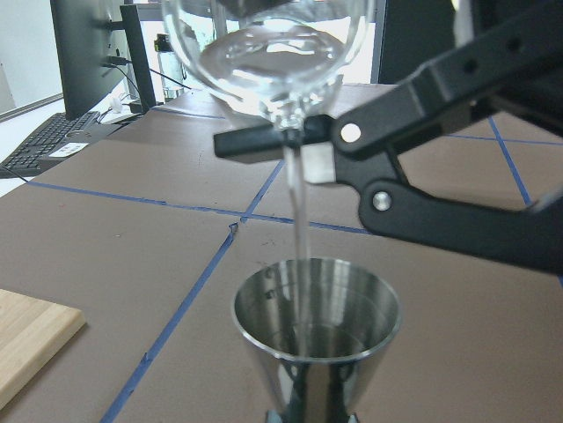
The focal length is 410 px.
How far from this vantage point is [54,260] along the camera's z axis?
0.51 meters

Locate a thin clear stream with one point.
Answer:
[299, 229]

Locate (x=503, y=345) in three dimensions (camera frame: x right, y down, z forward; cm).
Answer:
(20.8, 12.3, 38.2)

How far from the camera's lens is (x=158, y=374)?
1.191 feet

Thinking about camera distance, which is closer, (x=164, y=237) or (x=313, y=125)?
(x=313, y=125)

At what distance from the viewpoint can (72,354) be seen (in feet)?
1.26

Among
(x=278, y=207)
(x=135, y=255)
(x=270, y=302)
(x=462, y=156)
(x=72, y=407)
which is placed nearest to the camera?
(x=270, y=302)

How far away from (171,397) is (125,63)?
0.98m

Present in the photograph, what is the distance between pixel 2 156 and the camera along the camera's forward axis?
104.5 cm

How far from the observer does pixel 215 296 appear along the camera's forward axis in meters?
0.45

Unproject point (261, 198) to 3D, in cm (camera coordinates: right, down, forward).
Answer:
(-3.1, -2.4, 63.3)

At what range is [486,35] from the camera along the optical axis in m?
0.09

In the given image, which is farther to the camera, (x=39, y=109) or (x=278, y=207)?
(x=39, y=109)

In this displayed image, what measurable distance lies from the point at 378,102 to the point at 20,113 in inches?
61.74

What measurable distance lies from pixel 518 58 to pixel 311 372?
0.388 feet

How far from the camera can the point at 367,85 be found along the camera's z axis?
119.9cm

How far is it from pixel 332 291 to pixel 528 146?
765 millimetres

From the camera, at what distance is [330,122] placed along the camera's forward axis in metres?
0.12
